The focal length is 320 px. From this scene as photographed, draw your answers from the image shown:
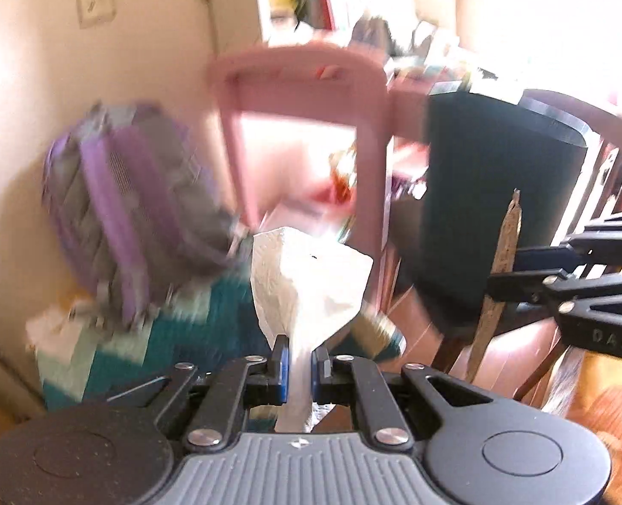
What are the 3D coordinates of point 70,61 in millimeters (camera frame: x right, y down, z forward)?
(-504, -418, 442)

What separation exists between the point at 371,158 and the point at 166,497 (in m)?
0.517

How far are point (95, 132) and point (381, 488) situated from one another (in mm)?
698

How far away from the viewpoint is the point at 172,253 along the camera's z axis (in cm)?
60.1

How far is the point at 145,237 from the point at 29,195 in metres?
0.314

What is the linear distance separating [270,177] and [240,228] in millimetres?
368

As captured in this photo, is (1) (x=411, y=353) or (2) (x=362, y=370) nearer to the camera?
(2) (x=362, y=370)

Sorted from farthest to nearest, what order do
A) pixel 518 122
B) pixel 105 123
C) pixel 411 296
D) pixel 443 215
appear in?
pixel 411 296
pixel 105 123
pixel 443 215
pixel 518 122

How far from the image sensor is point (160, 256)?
588mm

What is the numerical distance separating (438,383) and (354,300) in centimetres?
7.4

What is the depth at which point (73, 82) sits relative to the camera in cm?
47.1

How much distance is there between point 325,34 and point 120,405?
0.778 m

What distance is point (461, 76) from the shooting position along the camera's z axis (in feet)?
1.498

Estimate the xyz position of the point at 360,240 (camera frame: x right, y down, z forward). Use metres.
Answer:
(0.095, -0.023, 0.618)

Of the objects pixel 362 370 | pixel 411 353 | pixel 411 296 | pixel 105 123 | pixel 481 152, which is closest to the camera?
pixel 362 370

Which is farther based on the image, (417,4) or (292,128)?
(417,4)

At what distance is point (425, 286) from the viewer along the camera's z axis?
19.51 inches

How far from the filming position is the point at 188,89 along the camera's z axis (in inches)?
26.83

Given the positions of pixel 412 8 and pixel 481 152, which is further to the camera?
pixel 412 8

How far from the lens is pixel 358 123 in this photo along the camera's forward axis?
48.2 centimetres

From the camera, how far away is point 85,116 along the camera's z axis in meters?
0.507

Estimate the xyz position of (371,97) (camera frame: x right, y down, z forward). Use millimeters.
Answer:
(92, -235, 440)

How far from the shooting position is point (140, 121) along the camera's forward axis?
55.5 cm
